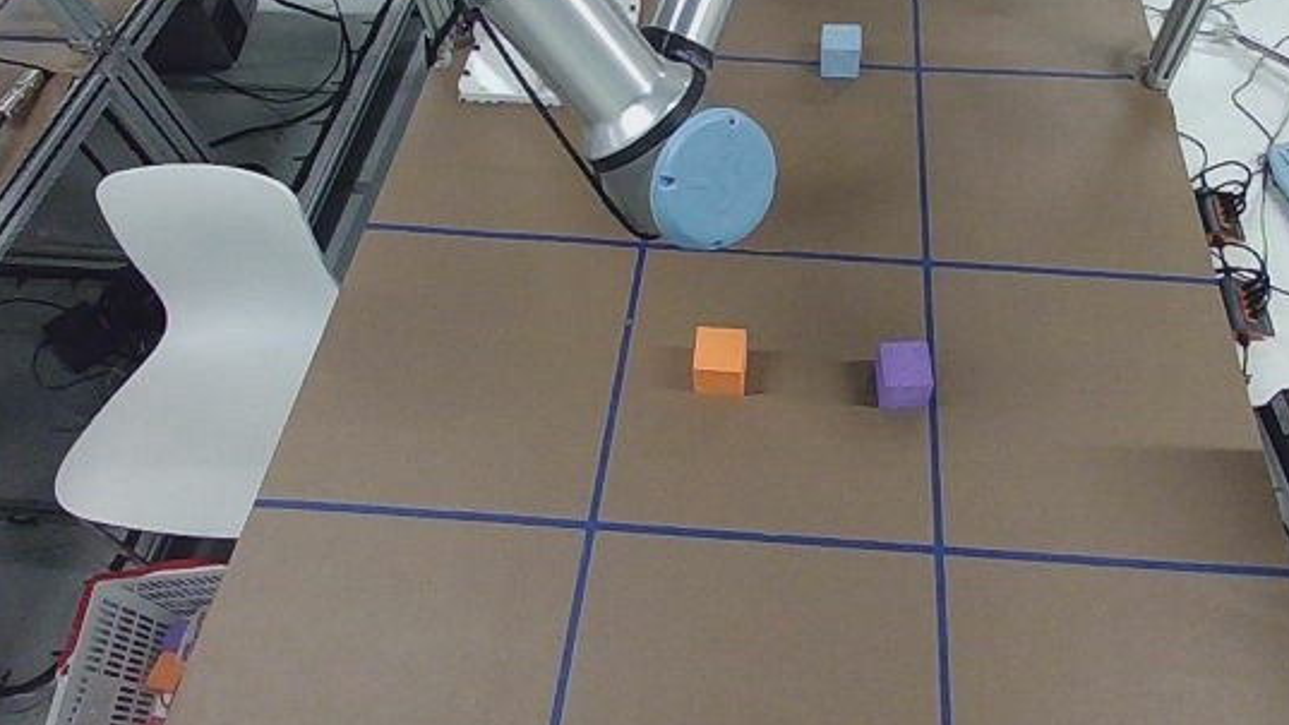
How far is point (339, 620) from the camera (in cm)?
95.8
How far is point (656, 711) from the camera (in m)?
0.910
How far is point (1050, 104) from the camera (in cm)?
141.2
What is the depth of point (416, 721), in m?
0.903
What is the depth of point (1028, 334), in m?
1.167
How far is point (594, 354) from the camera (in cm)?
114.8
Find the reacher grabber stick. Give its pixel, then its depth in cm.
(1220, 22), 168.0 cm
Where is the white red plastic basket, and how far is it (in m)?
(133, 634), 1.662 m
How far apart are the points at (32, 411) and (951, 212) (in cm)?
196.8
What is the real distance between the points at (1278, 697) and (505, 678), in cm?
80.1
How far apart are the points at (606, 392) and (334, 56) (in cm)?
182.5
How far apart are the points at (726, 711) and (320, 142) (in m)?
1.970
